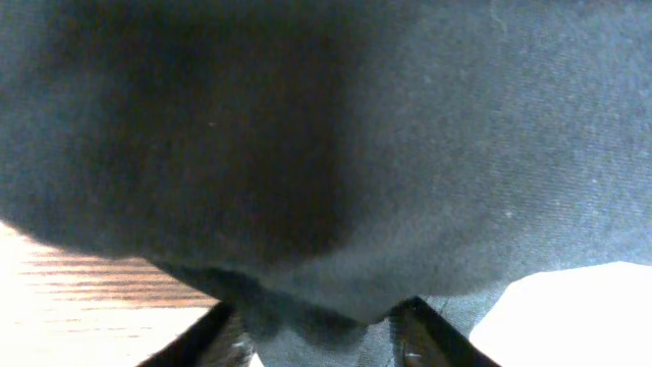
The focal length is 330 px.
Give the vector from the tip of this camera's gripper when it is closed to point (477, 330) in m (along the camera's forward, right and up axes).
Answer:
(0.015, 0.051, -0.015)

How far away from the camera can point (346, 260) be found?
0.280 feet

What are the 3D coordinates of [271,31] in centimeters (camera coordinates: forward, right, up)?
(7.0, -1.2, 3.2)

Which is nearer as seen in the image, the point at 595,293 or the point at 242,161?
the point at 242,161

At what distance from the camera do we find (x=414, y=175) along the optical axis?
82 millimetres

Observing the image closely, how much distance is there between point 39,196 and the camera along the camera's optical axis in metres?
0.074

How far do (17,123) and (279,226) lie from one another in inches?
2.37

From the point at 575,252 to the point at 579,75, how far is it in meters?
0.050

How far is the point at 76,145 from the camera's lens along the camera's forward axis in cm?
7.2

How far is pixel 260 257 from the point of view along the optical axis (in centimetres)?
8.3

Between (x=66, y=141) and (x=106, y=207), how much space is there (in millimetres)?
17

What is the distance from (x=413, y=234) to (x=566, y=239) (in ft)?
0.151

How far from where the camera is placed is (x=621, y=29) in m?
0.079

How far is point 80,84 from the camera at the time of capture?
0.069 m

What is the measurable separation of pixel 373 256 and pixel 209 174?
0.149ft

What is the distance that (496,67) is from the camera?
7.7cm

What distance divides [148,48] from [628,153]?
0.396ft

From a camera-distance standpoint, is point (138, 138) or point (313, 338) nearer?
point (138, 138)

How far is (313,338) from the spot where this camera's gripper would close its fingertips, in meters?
0.013

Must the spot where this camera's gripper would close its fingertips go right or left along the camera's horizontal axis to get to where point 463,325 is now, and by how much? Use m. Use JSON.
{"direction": "right", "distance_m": 0.045}

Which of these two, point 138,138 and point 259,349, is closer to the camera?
point 138,138

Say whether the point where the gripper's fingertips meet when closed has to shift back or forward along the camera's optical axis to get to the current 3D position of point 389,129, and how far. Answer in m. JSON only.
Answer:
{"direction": "back", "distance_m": 0.017}

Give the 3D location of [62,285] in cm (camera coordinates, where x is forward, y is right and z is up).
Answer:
(8.6, -6.9, -2.7)

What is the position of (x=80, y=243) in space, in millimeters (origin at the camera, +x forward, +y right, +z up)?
(80, -60, -14)

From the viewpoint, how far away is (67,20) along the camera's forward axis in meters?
0.065
